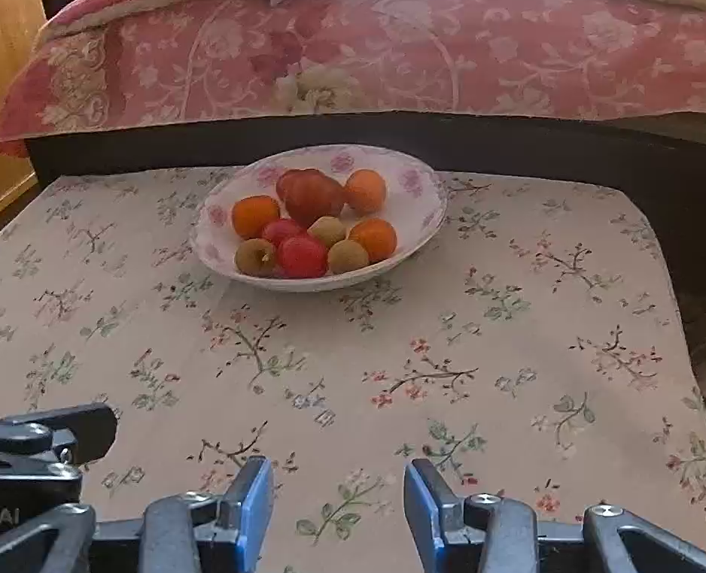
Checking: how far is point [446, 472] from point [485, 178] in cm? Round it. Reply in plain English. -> The distance is about 28 cm.
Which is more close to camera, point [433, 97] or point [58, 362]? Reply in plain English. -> It looks like point [58, 362] is nearer.
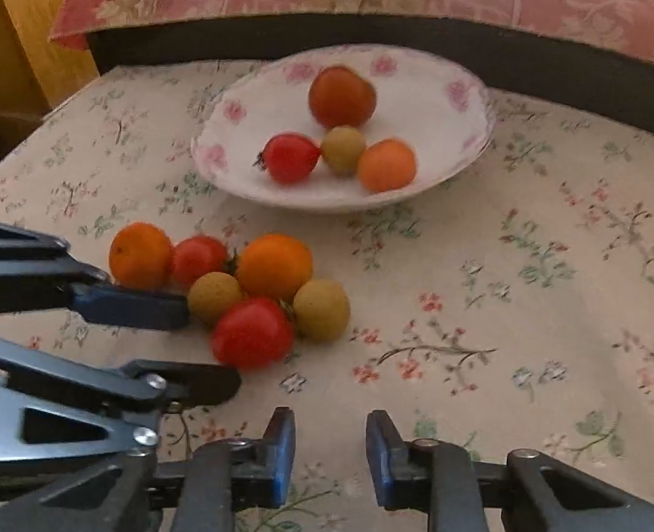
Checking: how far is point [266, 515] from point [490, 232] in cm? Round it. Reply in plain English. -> The distance is about 17 cm.
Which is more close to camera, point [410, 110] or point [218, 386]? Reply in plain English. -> It looks like point [218, 386] is nearer.
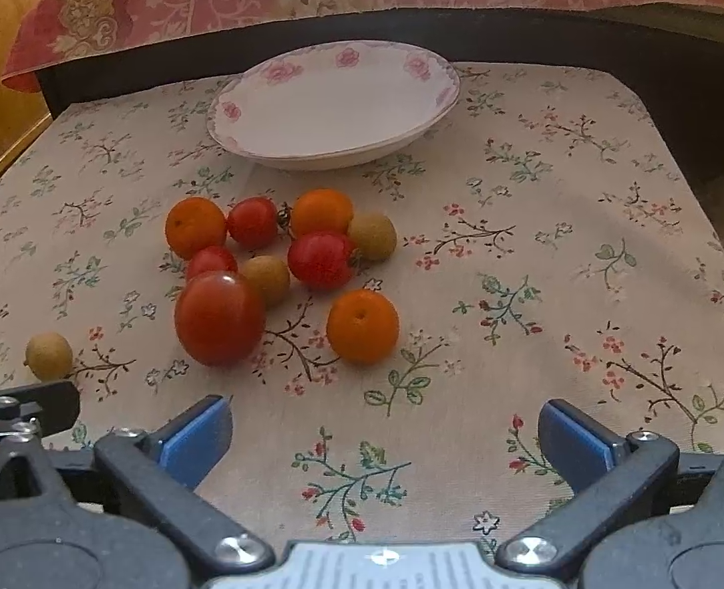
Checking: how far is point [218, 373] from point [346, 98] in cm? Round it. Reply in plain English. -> The distance is about 25 cm.
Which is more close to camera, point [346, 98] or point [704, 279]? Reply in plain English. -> It looks like point [704, 279] is nearer.
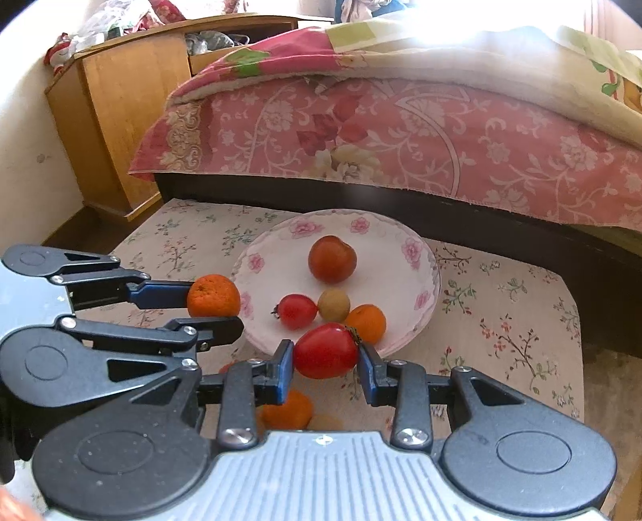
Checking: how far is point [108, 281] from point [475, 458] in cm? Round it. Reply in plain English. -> The distance is about 18 cm.
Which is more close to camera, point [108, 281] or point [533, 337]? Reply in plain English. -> It looks like point [108, 281] is nearer.
